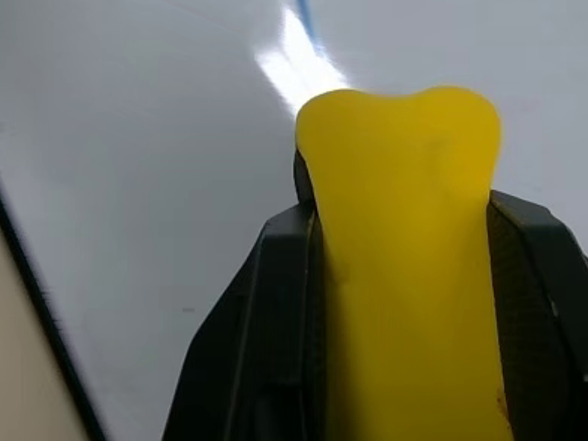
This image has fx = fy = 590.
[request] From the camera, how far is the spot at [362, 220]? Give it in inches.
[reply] 3.5 in.
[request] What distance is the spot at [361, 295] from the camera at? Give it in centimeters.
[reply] 8.6 cm.
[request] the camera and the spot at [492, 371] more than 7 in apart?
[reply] no
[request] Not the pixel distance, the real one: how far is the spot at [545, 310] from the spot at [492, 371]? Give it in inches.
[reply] About 0.7 in, straight-line.
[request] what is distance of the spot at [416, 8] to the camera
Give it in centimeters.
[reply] The camera is 14.0 cm from the spot at [416, 8].
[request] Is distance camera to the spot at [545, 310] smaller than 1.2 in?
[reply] no
